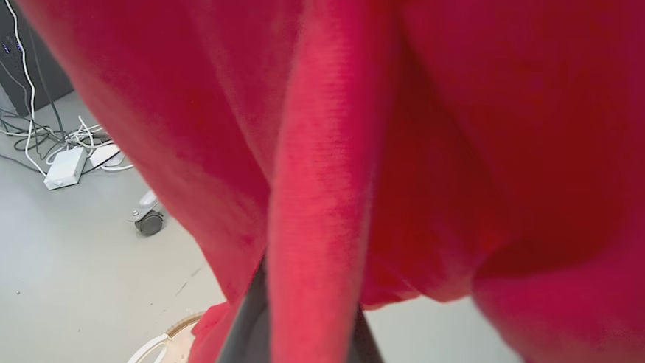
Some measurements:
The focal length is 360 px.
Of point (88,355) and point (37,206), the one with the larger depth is point (37,206).
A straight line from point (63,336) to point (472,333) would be 76.3 cm long.
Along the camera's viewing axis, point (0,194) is 107.4 cm out.
